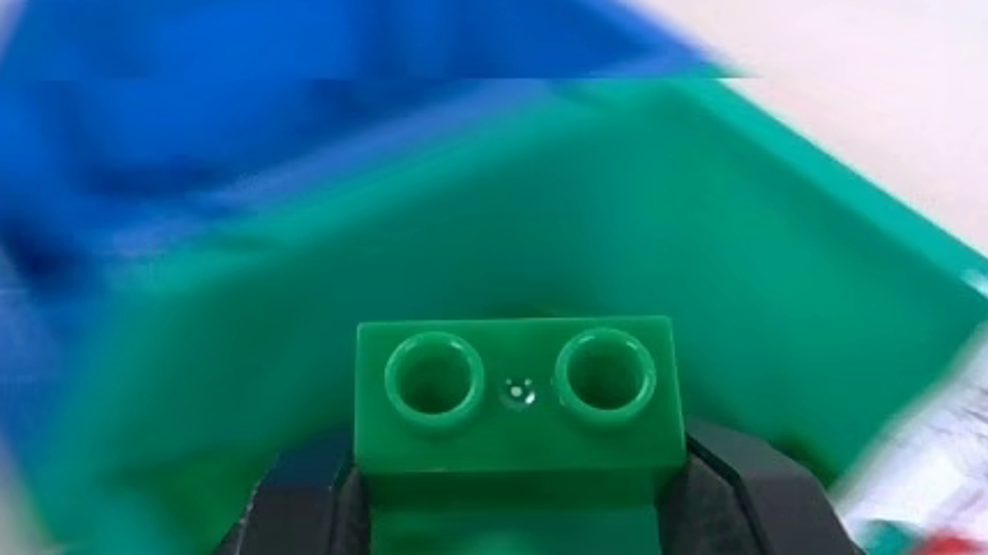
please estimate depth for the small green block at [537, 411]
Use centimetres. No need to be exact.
9
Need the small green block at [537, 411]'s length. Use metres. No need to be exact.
0.03
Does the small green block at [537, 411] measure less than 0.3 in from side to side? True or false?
false
